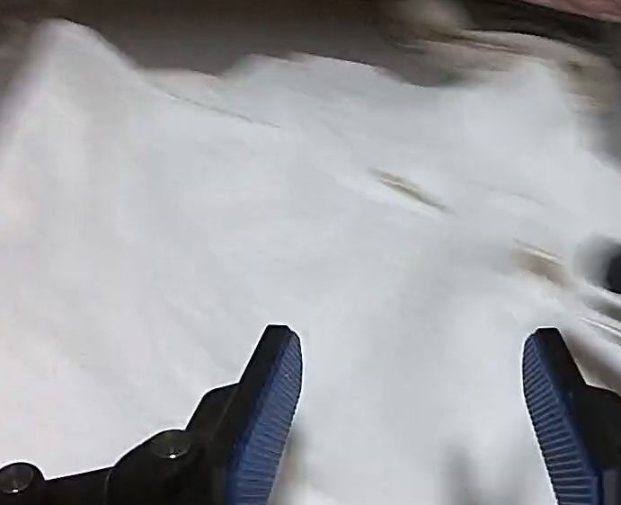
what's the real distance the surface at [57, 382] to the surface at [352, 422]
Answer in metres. 0.102
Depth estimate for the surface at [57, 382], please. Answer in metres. 0.170
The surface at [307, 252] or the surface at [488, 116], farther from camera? surface at [488, 116]
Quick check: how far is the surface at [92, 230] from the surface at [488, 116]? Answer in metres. 0.256
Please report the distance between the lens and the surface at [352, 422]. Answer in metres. 0.186
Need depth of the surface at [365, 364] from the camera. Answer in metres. 0.206
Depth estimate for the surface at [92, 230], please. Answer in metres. 0.225
